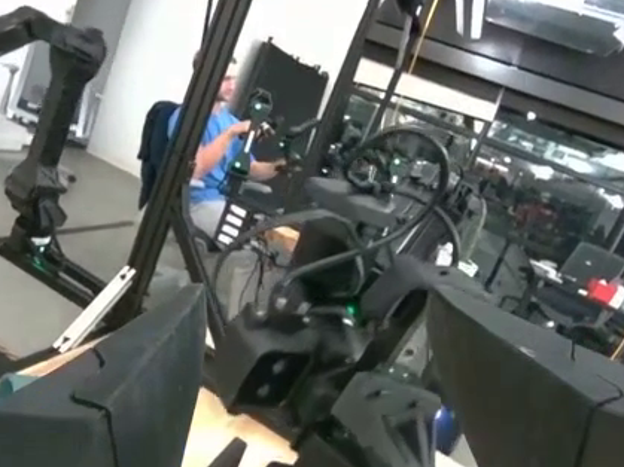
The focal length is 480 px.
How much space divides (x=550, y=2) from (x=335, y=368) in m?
4.188

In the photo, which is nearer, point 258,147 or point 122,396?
point 122,396

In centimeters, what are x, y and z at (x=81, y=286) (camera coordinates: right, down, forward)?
(-39.6, 9.0, 81.0)

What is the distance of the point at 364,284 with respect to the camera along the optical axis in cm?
32.4

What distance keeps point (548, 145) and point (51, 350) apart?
14.872 ft

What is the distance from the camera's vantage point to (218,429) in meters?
0.645

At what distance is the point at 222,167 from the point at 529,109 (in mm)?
3409

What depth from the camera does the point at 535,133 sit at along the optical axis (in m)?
4.377

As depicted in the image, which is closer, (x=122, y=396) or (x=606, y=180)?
(x=122, y=396)

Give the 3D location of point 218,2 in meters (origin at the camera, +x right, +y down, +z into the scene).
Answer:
(-0.129, -0.318, 0.649)

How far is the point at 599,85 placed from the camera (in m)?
4.246

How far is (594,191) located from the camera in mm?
4298

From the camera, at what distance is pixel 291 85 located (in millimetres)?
4178

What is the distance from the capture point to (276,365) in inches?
10.34

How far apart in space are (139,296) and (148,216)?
0.131m

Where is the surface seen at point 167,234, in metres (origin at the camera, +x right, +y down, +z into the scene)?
(-0.222, 0.001, 0.731)

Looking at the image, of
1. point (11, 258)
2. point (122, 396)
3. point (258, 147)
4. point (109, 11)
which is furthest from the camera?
point (109, 11)

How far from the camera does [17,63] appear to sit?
3.202 m

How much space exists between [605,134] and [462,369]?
16.173 feet

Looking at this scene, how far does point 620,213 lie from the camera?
4.269 m

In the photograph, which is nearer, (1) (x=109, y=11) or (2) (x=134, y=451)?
(2) (x=134, y=451)

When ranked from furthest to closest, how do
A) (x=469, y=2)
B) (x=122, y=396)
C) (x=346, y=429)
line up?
(x=469, y=2), (x=346, y=429), (x=122, y=396)

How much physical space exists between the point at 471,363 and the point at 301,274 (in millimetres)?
241
